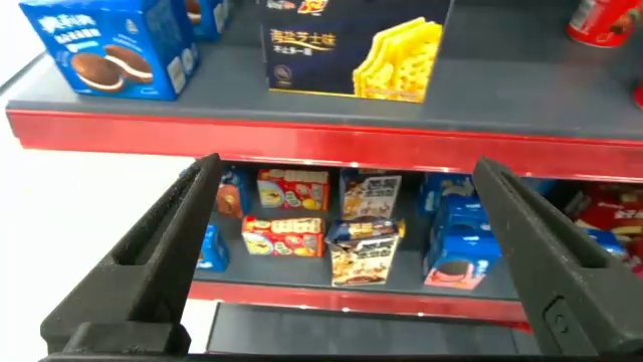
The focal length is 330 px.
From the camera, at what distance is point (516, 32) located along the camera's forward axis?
0.426 m

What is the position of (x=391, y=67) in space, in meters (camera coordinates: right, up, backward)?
(0.050, 0.085, -0.235)

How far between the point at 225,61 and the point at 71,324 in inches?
10.04

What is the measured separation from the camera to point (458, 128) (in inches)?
9.95

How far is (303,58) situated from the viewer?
228mm

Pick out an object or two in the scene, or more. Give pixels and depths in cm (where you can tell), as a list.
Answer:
- red shelf lip (322, 136)
- dark cracker box (352, 51): 22.5 cm

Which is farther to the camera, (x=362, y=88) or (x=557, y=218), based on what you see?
(x=362, y=88)

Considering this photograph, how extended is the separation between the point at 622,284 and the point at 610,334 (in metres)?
0.015

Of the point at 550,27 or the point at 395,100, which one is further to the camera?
the point at 550,27

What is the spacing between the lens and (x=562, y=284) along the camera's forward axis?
0.077 metres

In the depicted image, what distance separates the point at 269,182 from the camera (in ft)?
2.068

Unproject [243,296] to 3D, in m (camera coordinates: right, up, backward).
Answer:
(-0.154, -0.215, -0.637)

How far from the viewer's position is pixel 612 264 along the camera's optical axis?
0.076m

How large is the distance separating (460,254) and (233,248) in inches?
16.46

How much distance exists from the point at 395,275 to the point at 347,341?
40.2 centimetres

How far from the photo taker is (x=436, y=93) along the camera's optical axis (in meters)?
0.285

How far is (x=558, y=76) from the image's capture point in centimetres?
35.0

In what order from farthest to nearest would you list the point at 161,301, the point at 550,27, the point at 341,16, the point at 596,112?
the point at 550,27 → the point at 596,112 → the point at 341,16 → the point at 161,301
